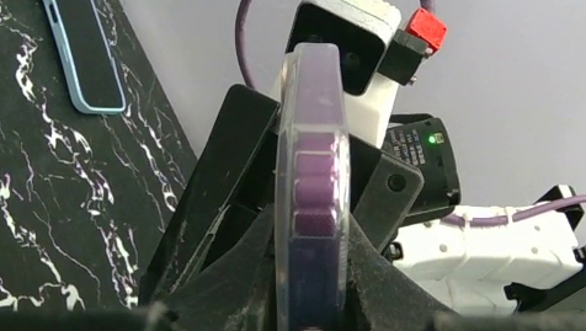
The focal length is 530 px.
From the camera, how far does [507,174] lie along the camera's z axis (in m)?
0.748

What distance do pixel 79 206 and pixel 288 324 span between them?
433 millimetres

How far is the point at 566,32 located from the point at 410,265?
44.4 centimetres

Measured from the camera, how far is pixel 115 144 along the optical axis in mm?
563

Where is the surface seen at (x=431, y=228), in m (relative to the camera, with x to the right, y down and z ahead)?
(0.105, 0.047, 0.401)

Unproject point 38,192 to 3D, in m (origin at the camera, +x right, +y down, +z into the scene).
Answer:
(-0.204, 0.022, 0.437)

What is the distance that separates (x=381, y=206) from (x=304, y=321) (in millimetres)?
139

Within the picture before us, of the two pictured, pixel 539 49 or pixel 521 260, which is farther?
pixel 539 49

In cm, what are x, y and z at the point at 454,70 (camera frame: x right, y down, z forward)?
(21.5, -12.6, 69.5)

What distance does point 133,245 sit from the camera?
0.541 m

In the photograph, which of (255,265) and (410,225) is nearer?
(255,265)

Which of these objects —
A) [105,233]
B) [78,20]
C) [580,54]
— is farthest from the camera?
[580,54]

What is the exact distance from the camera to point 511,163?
0.740 meters

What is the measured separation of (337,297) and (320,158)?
0.023 meters

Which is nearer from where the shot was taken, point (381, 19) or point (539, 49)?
point (381, 19)

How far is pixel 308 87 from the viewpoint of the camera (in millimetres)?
105

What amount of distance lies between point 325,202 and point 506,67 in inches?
26.48

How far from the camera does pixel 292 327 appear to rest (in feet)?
0.291

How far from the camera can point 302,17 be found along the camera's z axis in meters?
0.231

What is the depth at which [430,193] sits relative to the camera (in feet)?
1.020

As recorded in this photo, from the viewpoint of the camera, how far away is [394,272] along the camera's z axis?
0.314ft

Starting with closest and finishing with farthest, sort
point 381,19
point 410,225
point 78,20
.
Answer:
point 381,19 < point 410,225 < point 78,20

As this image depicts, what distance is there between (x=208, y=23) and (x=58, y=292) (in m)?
0.410
